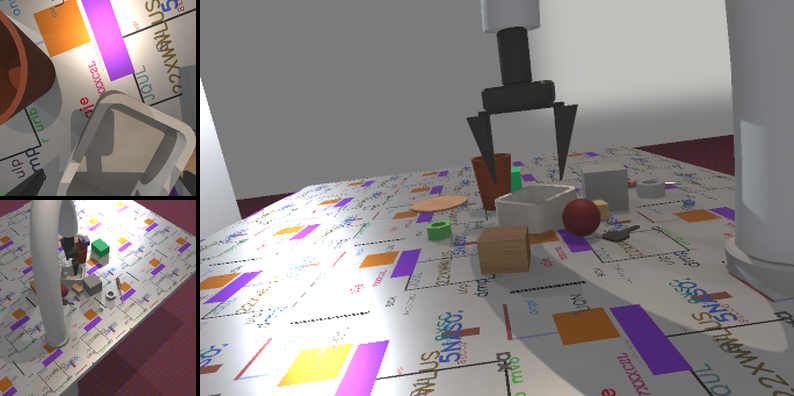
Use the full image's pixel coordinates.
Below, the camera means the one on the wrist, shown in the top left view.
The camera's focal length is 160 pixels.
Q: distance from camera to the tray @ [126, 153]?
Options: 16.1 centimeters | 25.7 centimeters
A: 16.1 centimeters
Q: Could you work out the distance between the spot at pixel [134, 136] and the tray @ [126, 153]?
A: 1.9 centimeters.
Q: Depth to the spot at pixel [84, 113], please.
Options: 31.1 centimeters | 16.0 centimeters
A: 16.0 centimeters
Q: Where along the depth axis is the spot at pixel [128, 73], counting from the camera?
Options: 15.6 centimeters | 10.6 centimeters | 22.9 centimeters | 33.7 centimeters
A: 15.6 centimeters
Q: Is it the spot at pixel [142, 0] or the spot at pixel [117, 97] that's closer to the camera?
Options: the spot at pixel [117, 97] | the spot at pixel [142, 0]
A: the spot at pixel [117, 97]
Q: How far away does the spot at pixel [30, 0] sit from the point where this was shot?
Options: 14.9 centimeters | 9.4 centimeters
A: 14.9 centimeters
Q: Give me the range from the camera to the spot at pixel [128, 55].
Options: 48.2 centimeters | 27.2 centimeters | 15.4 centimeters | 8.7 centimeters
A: 15.4 centimeters
